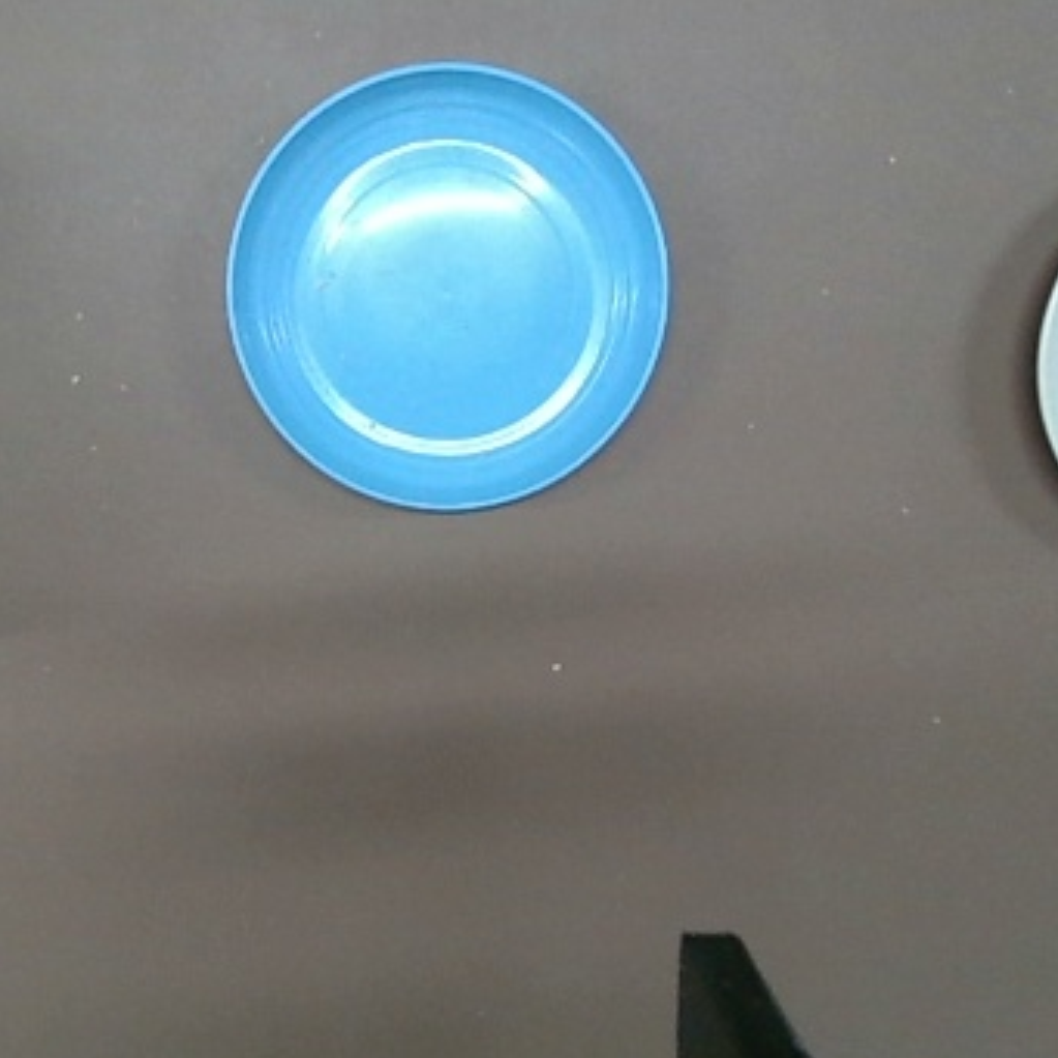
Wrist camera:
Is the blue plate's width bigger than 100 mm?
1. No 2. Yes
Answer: 2. Yes
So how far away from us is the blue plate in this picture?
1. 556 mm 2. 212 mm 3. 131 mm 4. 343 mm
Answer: 1. 556 mm
